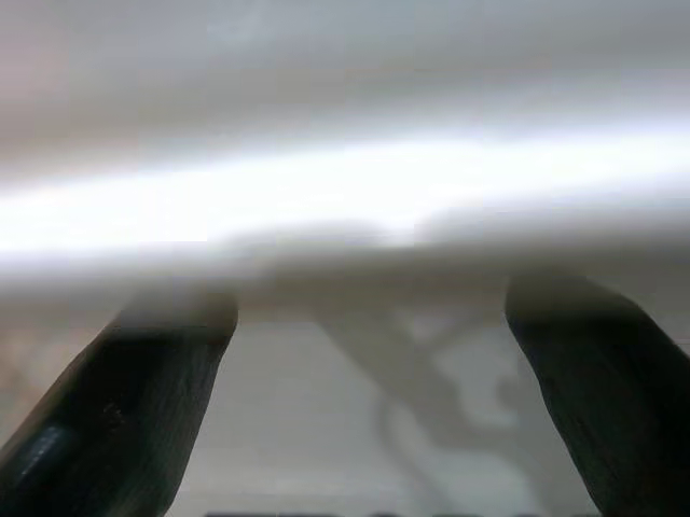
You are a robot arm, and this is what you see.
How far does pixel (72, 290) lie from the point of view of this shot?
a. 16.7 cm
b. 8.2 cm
a.
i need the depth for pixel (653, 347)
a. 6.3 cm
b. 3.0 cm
a.
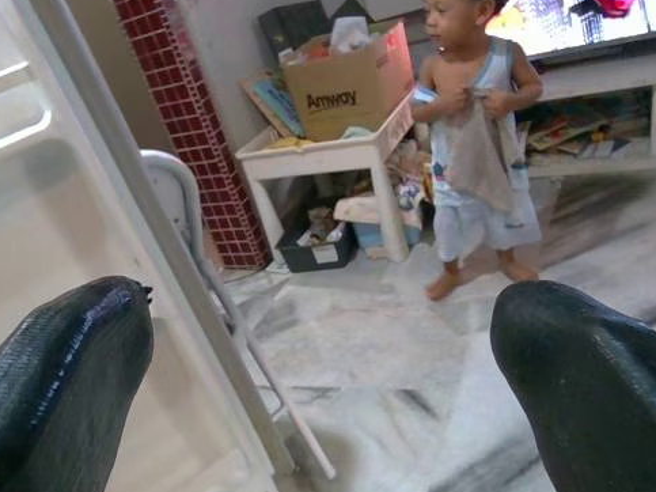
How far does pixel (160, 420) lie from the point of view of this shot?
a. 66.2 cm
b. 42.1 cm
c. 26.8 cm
a.
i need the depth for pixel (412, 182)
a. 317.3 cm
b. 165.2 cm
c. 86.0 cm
b.
